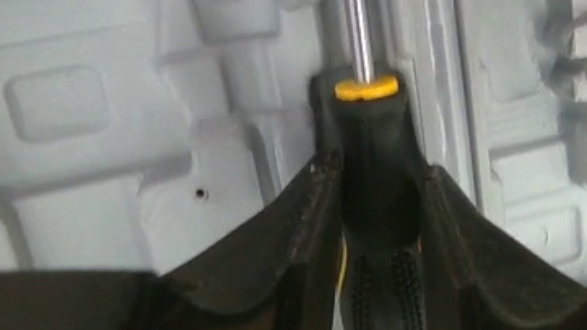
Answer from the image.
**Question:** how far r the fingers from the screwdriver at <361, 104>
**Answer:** I'd put it at 0.8 inches.

